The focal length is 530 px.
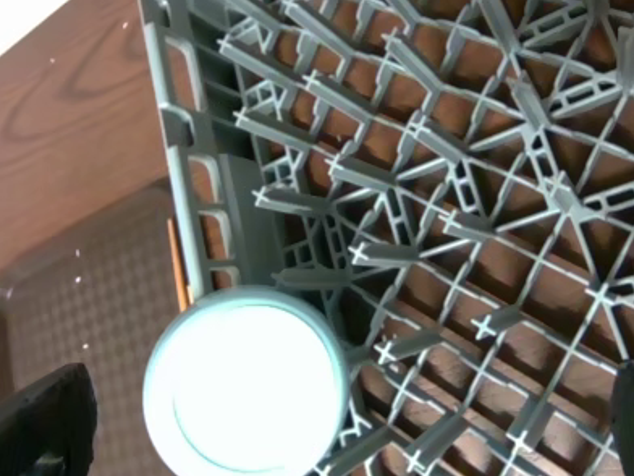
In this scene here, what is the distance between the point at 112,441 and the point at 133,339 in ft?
0.31

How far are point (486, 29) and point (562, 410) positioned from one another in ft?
0.80

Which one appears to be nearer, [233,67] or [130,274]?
[233,67]

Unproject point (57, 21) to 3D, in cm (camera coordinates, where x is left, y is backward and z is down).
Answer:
(28.5, -58.9, -23.9)

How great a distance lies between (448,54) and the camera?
33.9cm

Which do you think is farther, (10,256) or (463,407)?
(10,256)

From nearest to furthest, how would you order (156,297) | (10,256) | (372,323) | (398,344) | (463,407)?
(398,344), (463,407), (372,323), (156,297), (10,256)

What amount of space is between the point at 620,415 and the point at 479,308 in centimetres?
24.5

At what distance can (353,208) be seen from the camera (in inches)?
14.88

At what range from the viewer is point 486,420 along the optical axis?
0.33m

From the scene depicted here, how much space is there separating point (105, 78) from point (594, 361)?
0.50 metres

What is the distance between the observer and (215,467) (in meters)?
0.26

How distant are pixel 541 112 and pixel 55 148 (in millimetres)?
497

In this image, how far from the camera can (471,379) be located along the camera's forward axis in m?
0.33

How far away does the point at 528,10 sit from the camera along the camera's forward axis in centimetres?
31.0

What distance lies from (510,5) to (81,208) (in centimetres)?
43.9

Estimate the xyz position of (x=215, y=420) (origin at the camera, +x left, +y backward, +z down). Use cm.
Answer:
(4.9, -26.7, 9.0)

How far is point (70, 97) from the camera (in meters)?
0.57

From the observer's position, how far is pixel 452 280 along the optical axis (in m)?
0.33

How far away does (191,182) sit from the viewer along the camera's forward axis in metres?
0.35

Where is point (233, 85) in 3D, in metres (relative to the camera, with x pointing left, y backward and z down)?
(0.067, -0.429, -0.125)

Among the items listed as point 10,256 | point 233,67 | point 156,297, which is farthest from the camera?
point 10,256
